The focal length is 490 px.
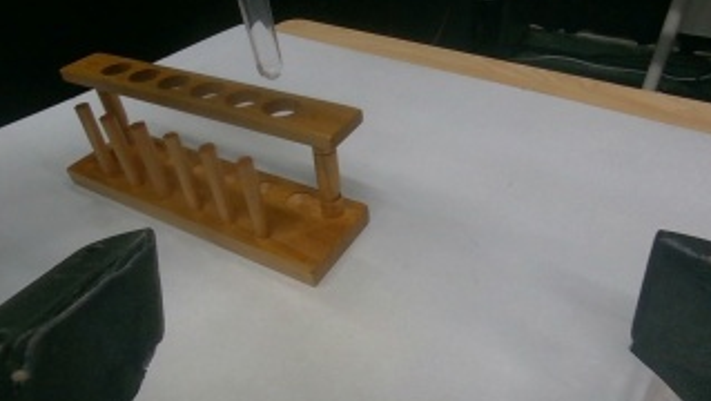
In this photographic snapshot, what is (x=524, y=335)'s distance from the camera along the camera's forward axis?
0.254 metres

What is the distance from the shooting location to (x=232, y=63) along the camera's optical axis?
569mm

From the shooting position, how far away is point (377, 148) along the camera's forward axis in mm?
406

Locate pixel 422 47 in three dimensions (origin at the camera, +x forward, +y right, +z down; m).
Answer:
(0.617, 0.083, -0.191)

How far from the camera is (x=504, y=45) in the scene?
175.5cm

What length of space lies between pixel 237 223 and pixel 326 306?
86mm

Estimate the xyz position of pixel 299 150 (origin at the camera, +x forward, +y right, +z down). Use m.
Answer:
(0.411, -0.047, -0.042)

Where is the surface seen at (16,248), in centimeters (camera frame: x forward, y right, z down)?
(33.3, -23.9, 3.4)

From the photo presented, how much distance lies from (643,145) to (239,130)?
1.107ft

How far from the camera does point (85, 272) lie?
69mm

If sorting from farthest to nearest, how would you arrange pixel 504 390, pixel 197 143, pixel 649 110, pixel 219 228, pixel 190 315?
pixel 649 110, pixel 197 143, pixel 219 228, pixel 190 315, pixel 504 390

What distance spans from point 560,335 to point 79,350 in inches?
9.60

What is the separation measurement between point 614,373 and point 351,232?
0.163 metres

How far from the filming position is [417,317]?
0.876 feet

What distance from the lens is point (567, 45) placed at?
2.044 meters

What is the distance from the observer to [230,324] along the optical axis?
270mm

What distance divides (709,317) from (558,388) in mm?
180

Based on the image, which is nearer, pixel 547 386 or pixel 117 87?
pixel 547 386

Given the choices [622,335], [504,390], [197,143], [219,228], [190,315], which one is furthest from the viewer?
[197,143]

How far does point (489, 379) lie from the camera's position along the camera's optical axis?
23.5 cm

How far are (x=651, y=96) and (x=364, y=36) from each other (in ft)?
1.142

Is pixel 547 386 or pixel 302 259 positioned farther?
pixel 302 259

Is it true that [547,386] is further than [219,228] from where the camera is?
No
